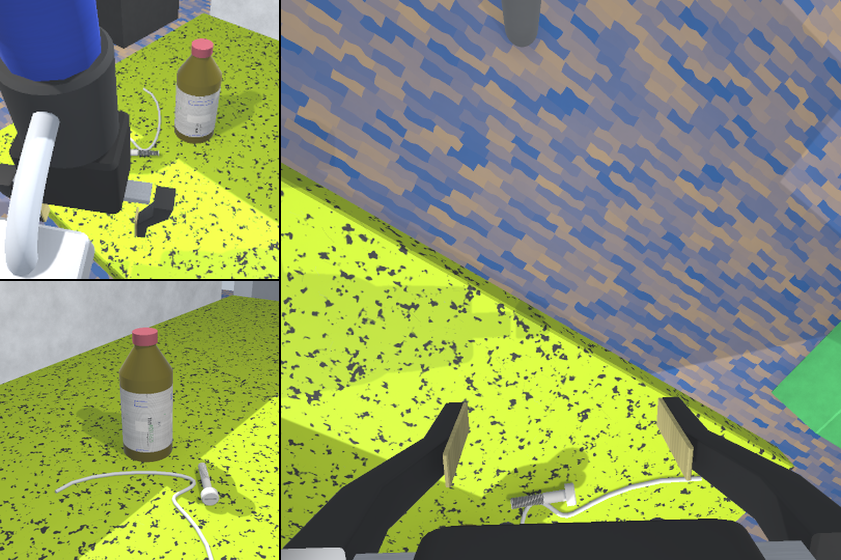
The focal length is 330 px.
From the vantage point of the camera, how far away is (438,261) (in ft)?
0.857

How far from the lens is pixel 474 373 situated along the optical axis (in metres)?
0.287

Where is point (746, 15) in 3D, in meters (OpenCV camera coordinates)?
(0.512, -0.738, 0.951)

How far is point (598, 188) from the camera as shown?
1.059 m

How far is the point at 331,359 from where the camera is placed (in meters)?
0.268

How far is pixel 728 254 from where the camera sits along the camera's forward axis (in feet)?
3.884

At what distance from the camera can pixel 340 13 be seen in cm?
83.8

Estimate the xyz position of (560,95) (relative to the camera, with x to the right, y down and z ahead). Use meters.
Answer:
(-0.004, -0.531, 0.961)

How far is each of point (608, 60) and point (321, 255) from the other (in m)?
0.978

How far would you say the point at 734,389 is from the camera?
1.382 meters

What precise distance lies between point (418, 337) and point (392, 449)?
12.2 centimetres

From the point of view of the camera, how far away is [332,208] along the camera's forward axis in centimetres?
23.1

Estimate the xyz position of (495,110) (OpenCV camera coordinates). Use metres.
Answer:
(-0.190, -0.489, 0.953)

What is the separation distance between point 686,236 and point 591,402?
0.957 meters

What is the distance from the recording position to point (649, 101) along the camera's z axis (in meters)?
0.995
